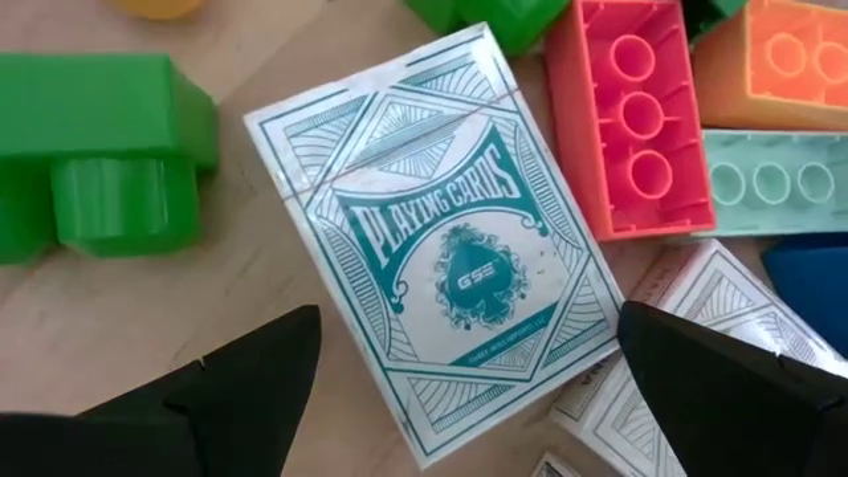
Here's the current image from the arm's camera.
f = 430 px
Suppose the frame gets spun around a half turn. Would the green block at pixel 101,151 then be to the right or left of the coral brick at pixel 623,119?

right

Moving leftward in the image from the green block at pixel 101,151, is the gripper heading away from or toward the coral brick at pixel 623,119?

away from

